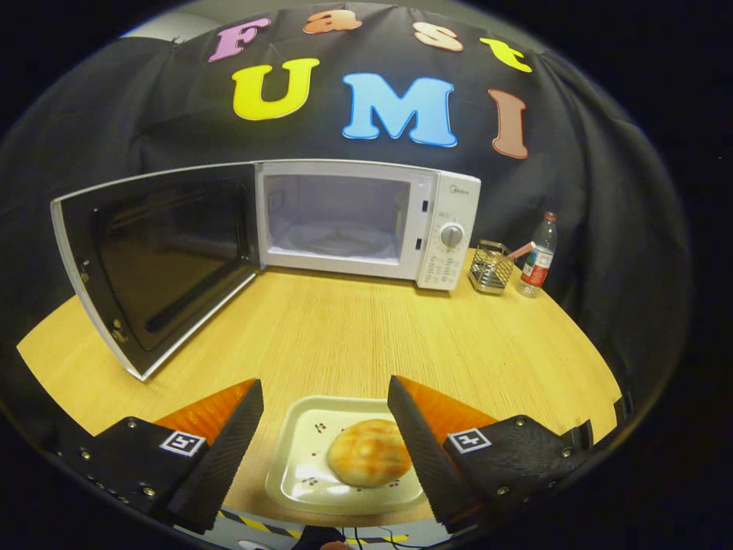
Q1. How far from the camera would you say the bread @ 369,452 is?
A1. 138mm

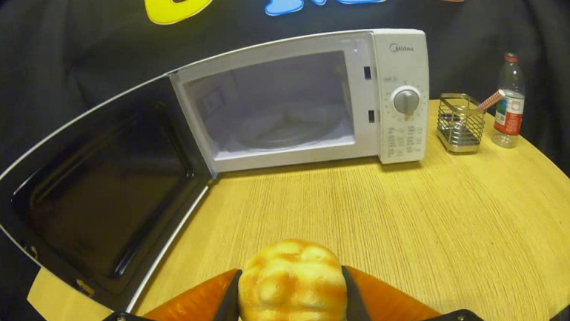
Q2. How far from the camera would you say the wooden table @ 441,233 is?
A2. 229mm

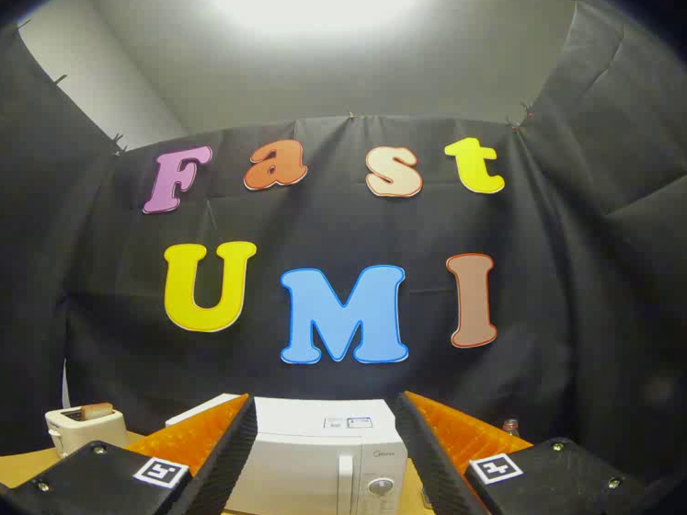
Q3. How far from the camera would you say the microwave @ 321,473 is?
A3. 336mm

